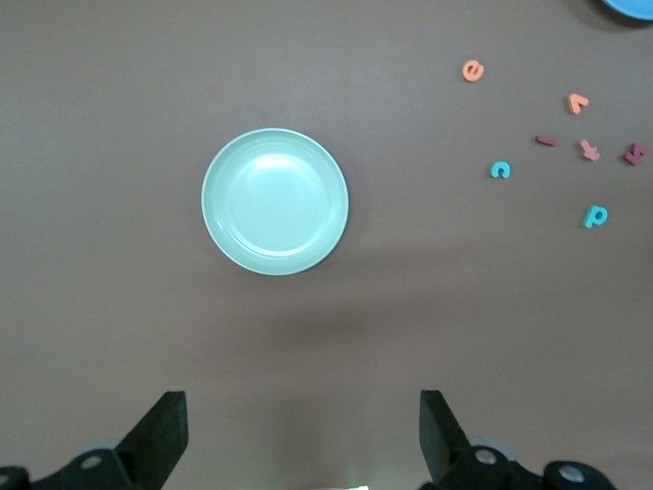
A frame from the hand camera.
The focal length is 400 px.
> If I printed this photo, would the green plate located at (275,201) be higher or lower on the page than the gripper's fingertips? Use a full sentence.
In the photo, the green plate located at (275,201) appears higher than the gripper's fingertips.
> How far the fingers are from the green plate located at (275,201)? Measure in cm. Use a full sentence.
The green plate located at (275,201) lies roughly 41.0cm from the fingertips.
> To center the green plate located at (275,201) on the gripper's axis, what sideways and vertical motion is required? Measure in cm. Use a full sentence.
To line the gripper up with the green plate located at (275,201) in its own frame, it should move 6.5cm to the left and 9.4cm up.
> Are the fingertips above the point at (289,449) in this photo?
Yes.
